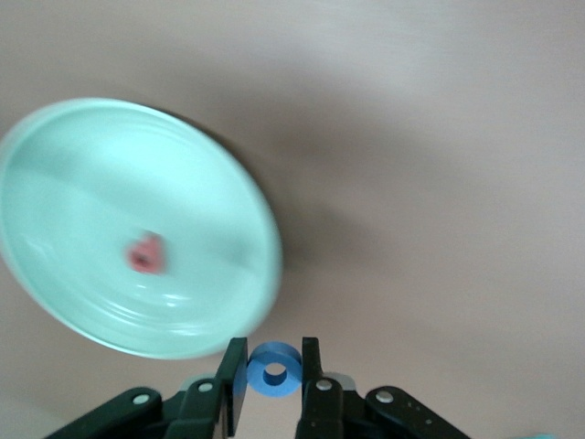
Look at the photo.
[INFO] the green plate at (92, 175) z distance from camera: 10 inches.
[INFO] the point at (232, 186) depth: 9 inches.
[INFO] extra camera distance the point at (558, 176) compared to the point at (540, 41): 1 inch.
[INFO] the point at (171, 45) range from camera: 8 inches.
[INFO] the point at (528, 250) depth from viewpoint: 10 inches.
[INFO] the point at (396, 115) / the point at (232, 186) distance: 4 inches.
